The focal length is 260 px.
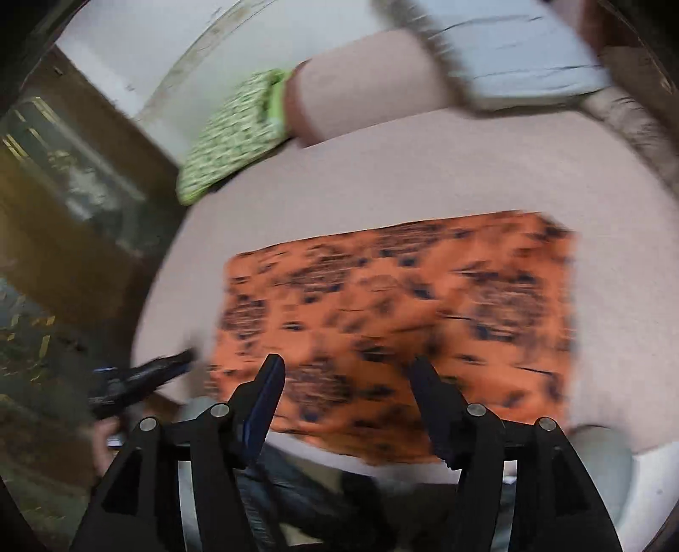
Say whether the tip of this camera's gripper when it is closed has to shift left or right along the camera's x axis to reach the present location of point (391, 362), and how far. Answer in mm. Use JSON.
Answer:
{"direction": "right", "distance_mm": 46}

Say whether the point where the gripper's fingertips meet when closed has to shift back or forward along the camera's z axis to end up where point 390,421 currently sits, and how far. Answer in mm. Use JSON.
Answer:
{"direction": "forward", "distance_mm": 82}

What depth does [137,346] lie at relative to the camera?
67.9 cm

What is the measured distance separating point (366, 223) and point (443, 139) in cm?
25.7

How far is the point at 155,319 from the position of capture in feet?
2.185

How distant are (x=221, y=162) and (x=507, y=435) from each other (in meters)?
0.895

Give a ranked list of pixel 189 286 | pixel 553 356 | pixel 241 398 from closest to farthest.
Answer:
pixel 241 398, pixel 553 356, pixel 189 286

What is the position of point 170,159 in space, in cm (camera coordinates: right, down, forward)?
(-92.3, -66.8, 106.1)

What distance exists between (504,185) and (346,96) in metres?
0.478

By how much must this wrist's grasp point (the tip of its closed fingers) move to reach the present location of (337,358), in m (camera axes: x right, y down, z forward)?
(-0.006, 0.041, 0.136)

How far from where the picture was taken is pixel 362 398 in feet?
0.755

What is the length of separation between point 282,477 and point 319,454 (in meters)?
0.139

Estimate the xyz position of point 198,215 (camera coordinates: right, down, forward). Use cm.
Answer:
(-51.3, -24.7, 80.8)

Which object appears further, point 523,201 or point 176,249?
point 176,249

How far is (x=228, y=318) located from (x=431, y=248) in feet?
1.032

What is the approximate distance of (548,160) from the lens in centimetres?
30.5

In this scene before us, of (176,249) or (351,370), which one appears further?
(176,249)

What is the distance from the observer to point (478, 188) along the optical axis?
0.353m

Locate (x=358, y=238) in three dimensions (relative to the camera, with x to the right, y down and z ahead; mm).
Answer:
(21, -59, 336)

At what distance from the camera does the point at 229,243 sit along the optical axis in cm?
60.2

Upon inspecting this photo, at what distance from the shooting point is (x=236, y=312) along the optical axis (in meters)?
0.386

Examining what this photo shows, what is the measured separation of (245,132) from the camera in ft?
2.102

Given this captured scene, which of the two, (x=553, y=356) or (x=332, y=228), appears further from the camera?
(x=332, y=228)

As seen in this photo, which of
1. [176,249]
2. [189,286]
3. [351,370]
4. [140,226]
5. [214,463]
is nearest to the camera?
[214,463]

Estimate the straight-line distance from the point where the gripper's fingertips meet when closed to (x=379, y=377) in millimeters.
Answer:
122

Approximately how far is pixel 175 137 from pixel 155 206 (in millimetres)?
385

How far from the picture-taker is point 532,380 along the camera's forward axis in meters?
0.166
